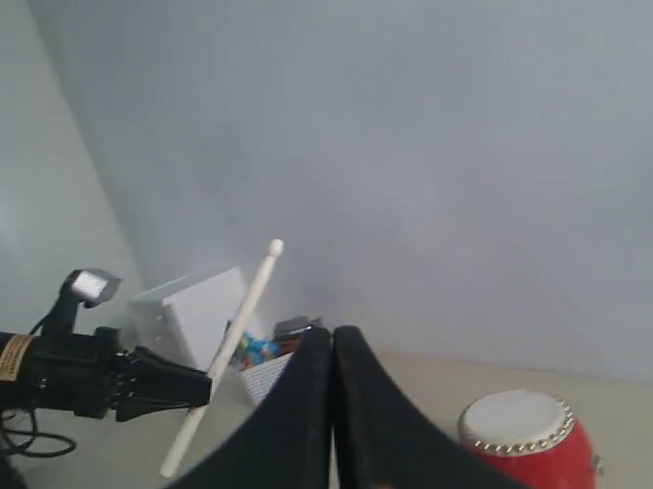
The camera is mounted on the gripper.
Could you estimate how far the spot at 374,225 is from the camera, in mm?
1020
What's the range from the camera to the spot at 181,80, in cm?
135.7
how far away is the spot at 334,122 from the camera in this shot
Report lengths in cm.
100.3
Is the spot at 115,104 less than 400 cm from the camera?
yes
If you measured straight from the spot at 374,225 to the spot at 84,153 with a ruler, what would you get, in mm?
1261
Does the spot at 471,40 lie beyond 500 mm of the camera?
yes
